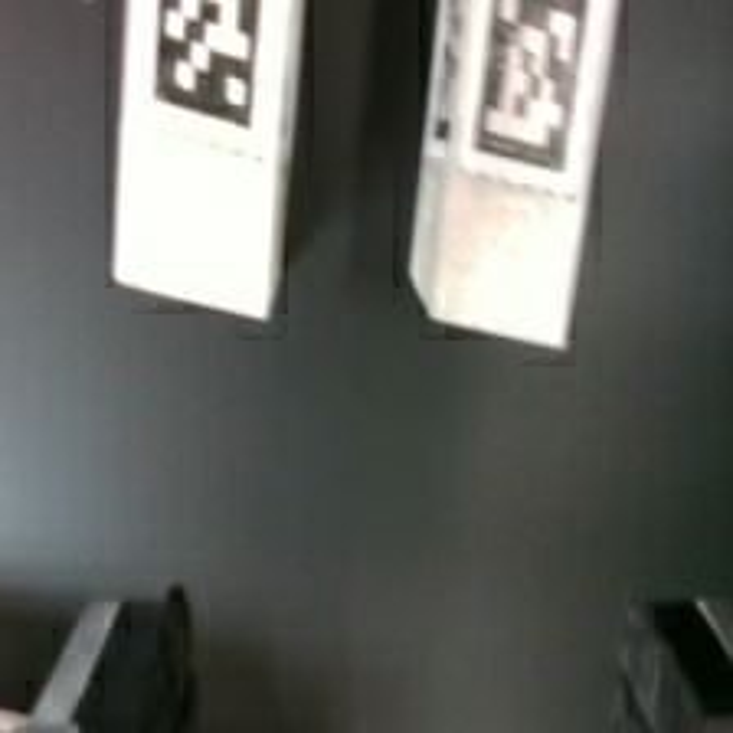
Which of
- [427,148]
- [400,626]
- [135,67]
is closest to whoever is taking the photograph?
[135,67]

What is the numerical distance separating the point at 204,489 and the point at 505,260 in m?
0.088

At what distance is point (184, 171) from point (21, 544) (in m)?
0.087

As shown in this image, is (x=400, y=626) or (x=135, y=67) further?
(x=400, y=626)

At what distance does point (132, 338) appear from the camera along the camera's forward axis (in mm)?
136

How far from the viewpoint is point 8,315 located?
13.3 cm

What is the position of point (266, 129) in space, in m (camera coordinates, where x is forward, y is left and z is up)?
(0.102, 0.021, 0.026)

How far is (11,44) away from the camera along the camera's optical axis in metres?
0.124

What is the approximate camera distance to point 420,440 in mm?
146

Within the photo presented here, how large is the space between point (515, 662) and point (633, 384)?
5.8 cm

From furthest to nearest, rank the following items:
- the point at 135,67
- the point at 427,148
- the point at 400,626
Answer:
the point at 400,626, the point at 427,148, the point at 135,67

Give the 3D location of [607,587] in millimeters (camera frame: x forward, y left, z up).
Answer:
(157, -71, -39)

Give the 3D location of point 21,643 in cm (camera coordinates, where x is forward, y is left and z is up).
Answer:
(14.6, 9.9, -4.5)

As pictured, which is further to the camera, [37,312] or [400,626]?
[400,626]

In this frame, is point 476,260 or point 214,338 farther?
point 214,338

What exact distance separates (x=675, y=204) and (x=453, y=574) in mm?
85

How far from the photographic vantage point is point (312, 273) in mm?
137

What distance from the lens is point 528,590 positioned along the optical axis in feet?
0.510

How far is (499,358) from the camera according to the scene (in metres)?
0.144

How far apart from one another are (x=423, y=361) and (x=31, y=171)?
0.103 meters

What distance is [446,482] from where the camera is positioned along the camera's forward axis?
148 millimetres

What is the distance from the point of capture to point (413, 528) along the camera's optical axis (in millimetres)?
150
